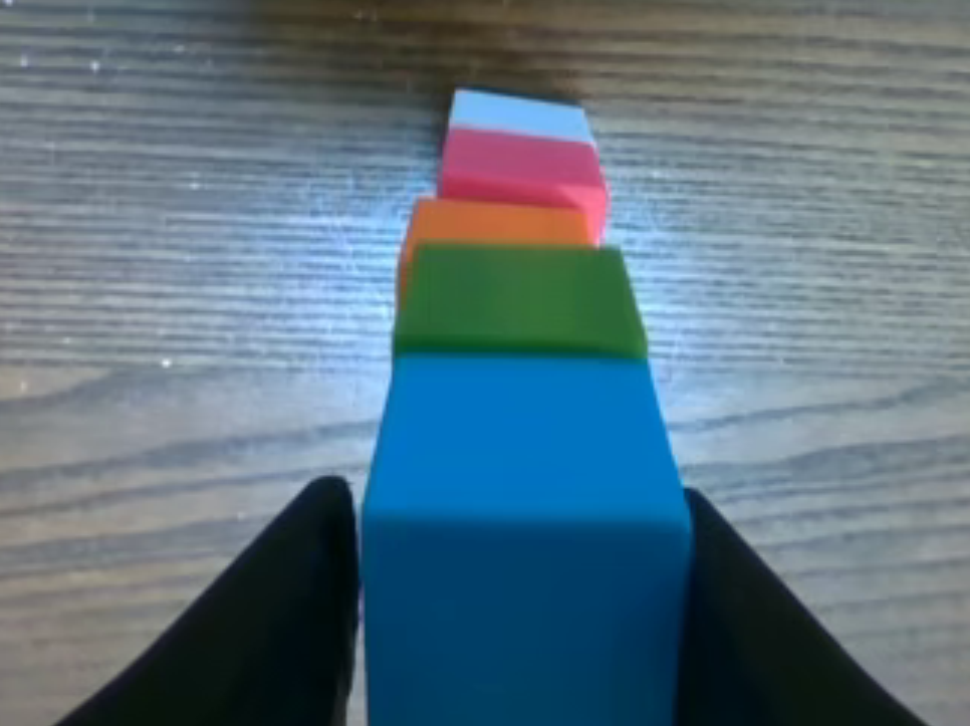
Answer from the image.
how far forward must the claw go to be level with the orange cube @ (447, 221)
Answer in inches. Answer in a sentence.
In the gripper's forward direction, the gap from the tips to the orange cube @ (447, 221) measures 1.8 inches.
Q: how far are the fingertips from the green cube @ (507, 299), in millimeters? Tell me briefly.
The green cube @ (507, 299) sits 25 millimeters from the gripper's fingertips.
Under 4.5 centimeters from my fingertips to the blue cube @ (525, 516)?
yes
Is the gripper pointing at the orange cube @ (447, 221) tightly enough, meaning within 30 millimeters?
yes
